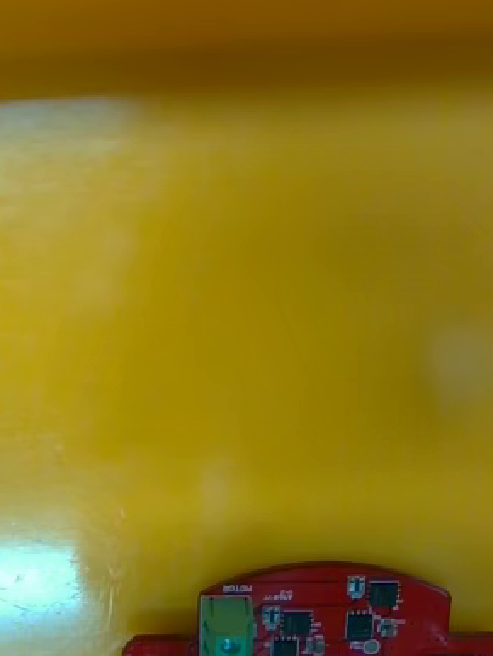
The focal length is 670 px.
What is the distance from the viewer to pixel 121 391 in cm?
12.2

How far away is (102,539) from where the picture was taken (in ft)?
0.431

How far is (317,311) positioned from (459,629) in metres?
0.082

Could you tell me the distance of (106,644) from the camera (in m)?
0.139

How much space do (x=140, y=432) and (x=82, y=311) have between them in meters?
0.026

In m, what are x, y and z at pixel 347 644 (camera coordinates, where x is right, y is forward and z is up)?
(0.022, 0.140, -0.068)

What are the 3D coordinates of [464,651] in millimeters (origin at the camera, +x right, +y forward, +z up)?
(48, 143, -71)

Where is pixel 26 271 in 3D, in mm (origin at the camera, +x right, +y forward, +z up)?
(-38, 114, 10)

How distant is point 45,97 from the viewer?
0.350ft

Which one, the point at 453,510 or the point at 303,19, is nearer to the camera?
the point at 303,19

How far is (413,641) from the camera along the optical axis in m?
0.141

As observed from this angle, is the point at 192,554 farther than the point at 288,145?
Yes

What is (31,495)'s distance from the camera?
127mm

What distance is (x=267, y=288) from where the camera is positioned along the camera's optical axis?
12.0 cm

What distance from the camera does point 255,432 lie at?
12.8 cm

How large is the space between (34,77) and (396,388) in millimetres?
82

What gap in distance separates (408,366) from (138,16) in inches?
2.95

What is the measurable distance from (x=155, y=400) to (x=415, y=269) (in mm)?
52

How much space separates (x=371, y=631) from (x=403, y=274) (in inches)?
2.98

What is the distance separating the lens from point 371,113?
0.371 feet
